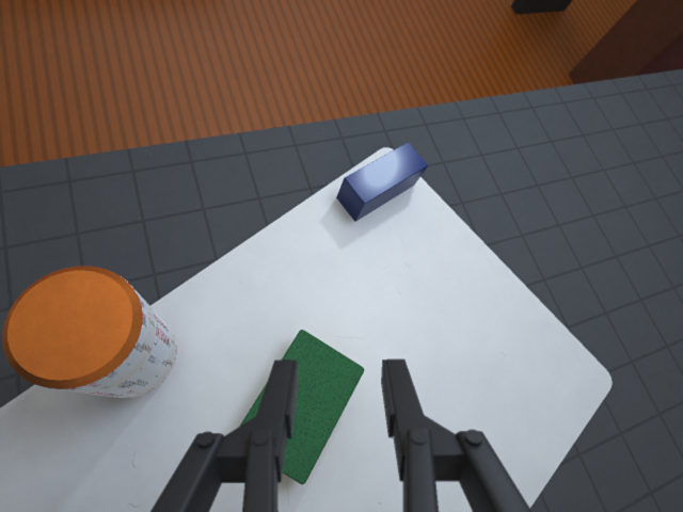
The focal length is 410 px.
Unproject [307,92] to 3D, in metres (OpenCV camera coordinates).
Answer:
(-0.129, -0.629, 1.561)

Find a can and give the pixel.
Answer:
(88, 335)

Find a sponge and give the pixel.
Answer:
(315, 401)

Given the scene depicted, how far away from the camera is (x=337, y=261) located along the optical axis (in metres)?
0.389

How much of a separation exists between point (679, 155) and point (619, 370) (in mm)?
336

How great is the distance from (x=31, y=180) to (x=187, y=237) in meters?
0.143

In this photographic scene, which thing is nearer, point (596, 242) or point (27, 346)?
point (27, 346)

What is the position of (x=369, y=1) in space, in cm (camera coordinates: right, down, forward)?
(12.6, -113.7, 181.7)

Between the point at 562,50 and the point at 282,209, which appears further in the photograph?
the point at 562,50

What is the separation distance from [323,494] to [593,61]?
211.8 cm

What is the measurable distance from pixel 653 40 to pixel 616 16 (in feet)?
2.631

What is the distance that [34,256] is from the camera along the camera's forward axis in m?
0.337

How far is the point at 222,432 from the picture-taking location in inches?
12.50

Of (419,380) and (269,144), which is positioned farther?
(269,144)

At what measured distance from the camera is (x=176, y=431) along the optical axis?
0.311 metres

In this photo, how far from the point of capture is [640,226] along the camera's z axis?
487 mm

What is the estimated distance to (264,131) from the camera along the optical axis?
1.399ft

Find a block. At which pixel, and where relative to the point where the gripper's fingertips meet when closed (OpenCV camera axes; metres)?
(381, 181), offset (0.039, -0.112, 0.238)

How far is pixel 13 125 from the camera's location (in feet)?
4.181

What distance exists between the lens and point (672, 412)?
40.6 cm
